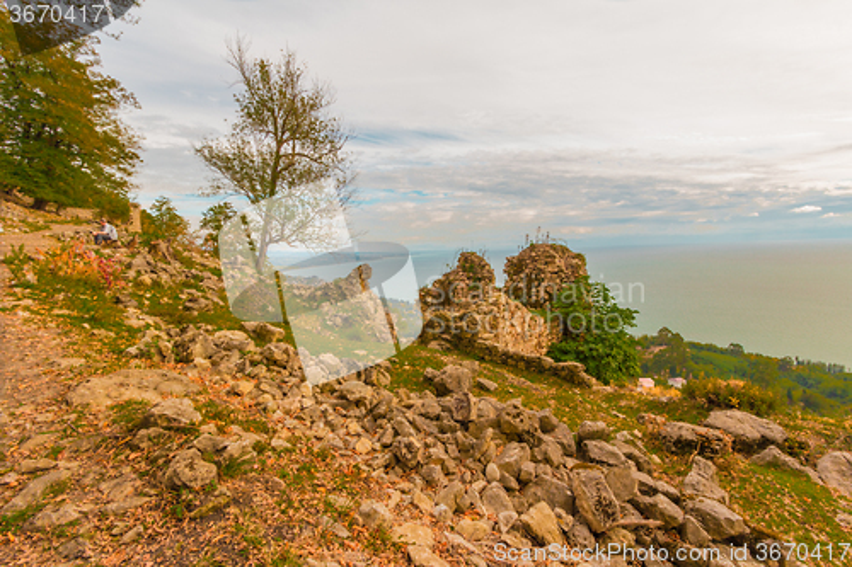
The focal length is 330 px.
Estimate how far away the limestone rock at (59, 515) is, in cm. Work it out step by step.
Edges: (31, 523), (79, 510)
True size ≈ 41.2 cm
Apparent size = √((79 - 31)² + (523 - 510)²) = 50 px
Distance = focal length × true size / apparent size = 330 × 41.2 / 50 = 271.9 cm
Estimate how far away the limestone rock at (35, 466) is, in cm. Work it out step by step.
Edges: (18, 466), (56, 464)
True size ≈ 37.8 cm
Apparent size = √((56 - 18)² + (466 - 464)²) = 38 px
Distance = focal length × true size / apparent size = 330 × 37.8 / 38 = 328.3 cm
